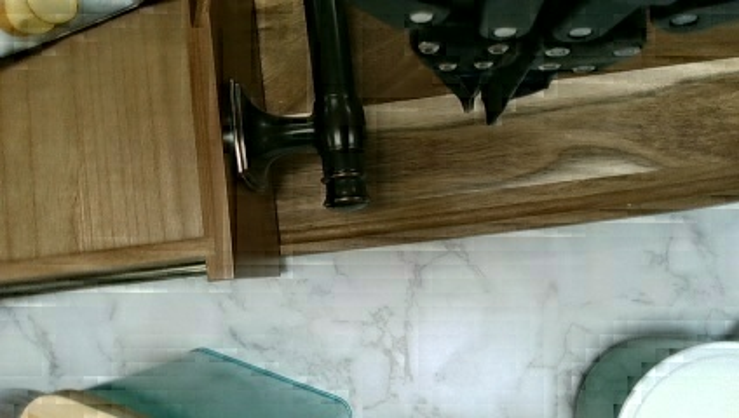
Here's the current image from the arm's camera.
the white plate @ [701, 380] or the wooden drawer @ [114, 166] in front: The white plate.
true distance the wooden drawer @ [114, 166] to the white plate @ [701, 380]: 330 mm.
